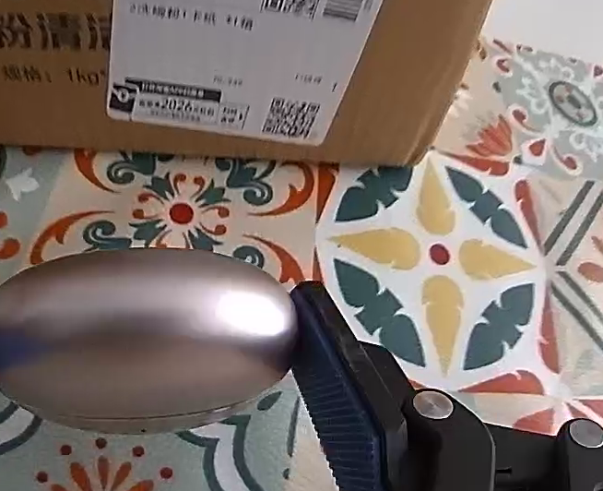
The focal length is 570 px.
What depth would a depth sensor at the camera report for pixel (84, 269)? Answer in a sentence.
Pixel (84, 269) sits about 3.9 in away.
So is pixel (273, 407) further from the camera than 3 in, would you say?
yes
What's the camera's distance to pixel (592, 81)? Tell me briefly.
Around 11.3 in.
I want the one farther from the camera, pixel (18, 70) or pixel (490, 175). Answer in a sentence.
Pixel (490, 175) is the farther one.
